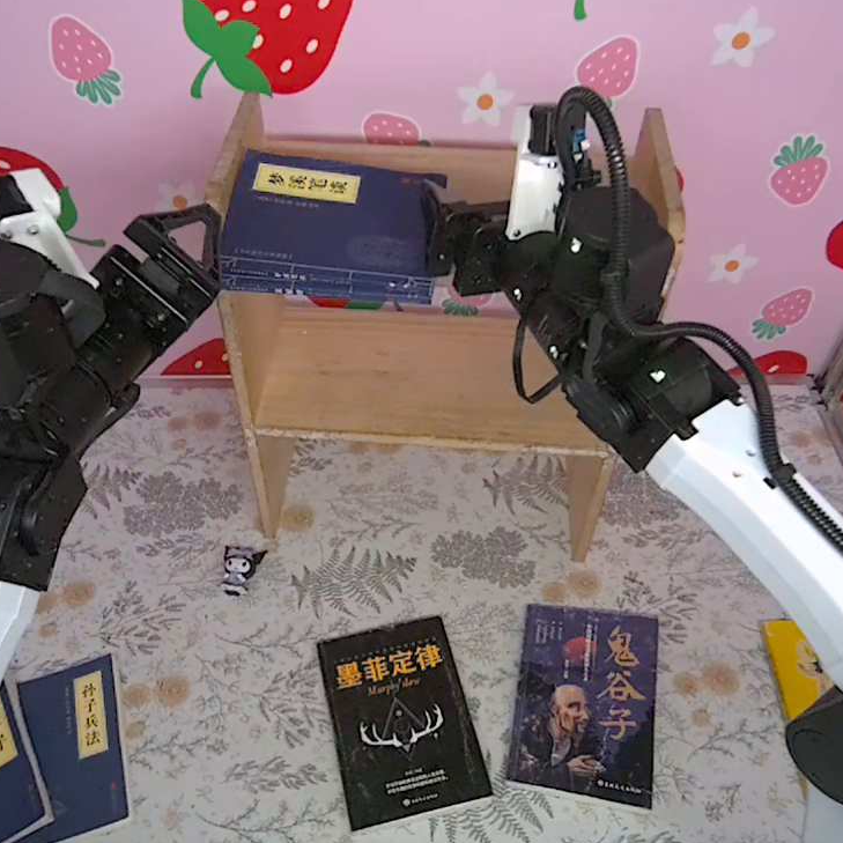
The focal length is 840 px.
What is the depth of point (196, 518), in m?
1.09
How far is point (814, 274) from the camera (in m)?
1.15
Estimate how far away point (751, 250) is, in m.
1.12
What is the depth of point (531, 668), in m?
0.94
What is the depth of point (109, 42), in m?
0.91
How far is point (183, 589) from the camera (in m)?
1.02
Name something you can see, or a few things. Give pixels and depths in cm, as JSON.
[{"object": "dark old man book", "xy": [584, 714], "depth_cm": 90.3}, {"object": "black antler cover book", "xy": [405, 738], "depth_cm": 88.6}, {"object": "Kuromi toy figurine", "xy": [237, 566], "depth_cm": 101.0}]
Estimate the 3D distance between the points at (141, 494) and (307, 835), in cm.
49.5
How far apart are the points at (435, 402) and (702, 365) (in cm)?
40.5
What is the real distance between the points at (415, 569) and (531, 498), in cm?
18.9
